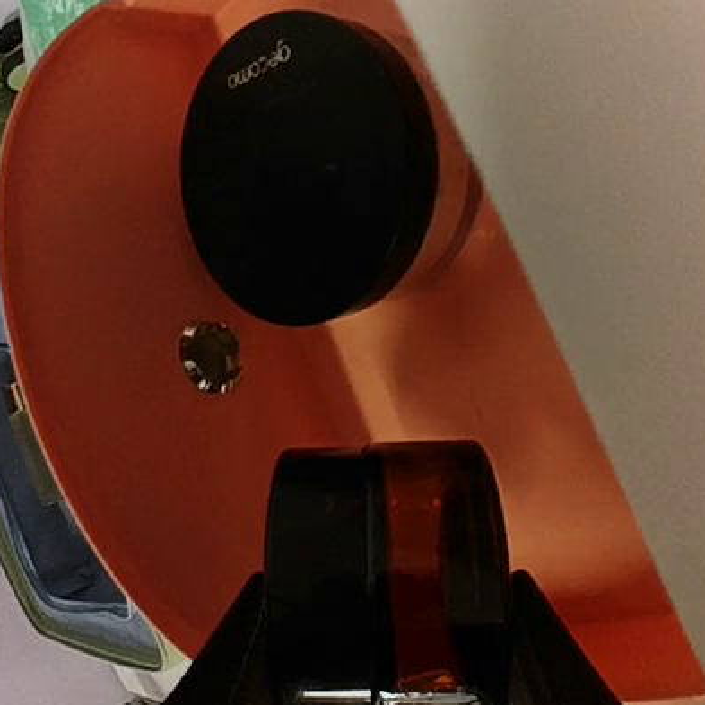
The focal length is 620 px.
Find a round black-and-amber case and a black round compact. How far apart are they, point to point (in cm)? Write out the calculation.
Round black-and-amber case: at (386, 548), depth ≈ 7.1 cm
Black round compact: at (309, 165), depth ≈ 10.8 cm
Gap in the image plane ≈ 5.6 cm
Depth gap = 10.8 - 7.1 = 3.7 cm
Total distance = sqrt(gap in the image plane^2 + depth gap^2) = sqrt(5.6^2 + 3.7^2) = 6.7 cm
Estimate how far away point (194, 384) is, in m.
0.123
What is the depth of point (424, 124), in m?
0.103
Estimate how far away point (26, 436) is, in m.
0.690
